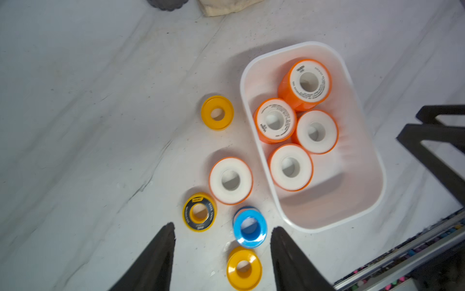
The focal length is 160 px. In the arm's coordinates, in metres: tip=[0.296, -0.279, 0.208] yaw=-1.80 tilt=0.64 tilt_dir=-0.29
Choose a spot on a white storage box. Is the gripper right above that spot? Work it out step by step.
White storage box: at (343, 193)
Spot straight below the gripper: (224, 196)
Offset right in the picture ~ 0.202 m
Offset up in the picture ~ 0.001 m
Picture right, in the arm's axes = (cos(yaw), sin(yaw)) = (cos(-1.80), sin(-1.80)) = (-0.227, -0.974)
Picture up, in the arm's axes = (-sin(yaw), cos(yaw)) = (0.974, -0.227)
Move = offset right * picture right + offset up * picture up = 0.202 * (-0.227, -0.974) + 0.001 * (0.974, -0.227) = (-0.045, -0.197) m
Goal = tip + move = (0.296, -0.279) + (-0.045, -0.197) = (0.251, -0.476) m
Length of the move = sqrt((-0.045)**2 + (-0.197)**2) = 0.202 m
Lined up (within 0.02 m)? 0.202 >= 0.02, so no
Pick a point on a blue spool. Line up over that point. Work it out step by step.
Blue spool: at (251, 237)
Spot straight below the gripper: (224, 196)
Offset right in the picture ~ 0.042 m
Offset up in the picture ~ -0.061 m
Picture right, in the arm's axes = (cos(yaw), sin(yaw)) = (cos(-1.80), sin(-1.80)) = (-0.227, -0.974)
Picture up, in the arm's axes = (-sin(yaw), cos(yaw)) = (0.974, -0.227)
Move = offset right * picture right + offset up * picture up = 0.042 * (-0.227, -0.974) + (-0.061) * (0.974, -0.227) = (-0.069, -0.027) m
Goal = tip + move = (0.296, -0.279) + (-0.069, -0.027) = (0.227, -0.306) m
Length of the move = sqrt((-0.069)**2 + (-0.027)**2) = 0.074 m
Already lined up (within 0.02 m)? 0.074 >= 0.02, so no
